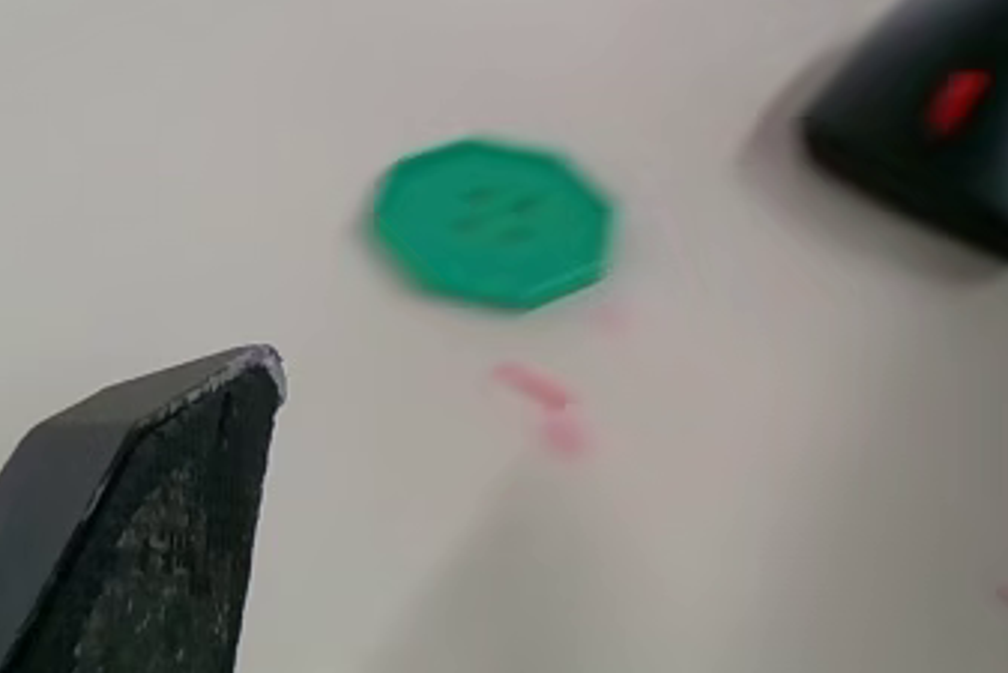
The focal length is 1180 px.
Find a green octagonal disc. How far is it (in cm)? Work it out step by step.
Position in the image: (495, 222)
Edges: (375, 200), (609, 247)
Apparent span = sqrt((609 - 375)**2 + (247 - 200)**2) = 239 px
Actual span ~ 4.7 cm
Distance from the camera = focal length * actual span / apparent span = 1180 * 4.7 / 239 = 23.2 cm
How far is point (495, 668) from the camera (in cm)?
16.4
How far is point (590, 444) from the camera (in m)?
0.199
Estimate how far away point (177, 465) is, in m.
0.079
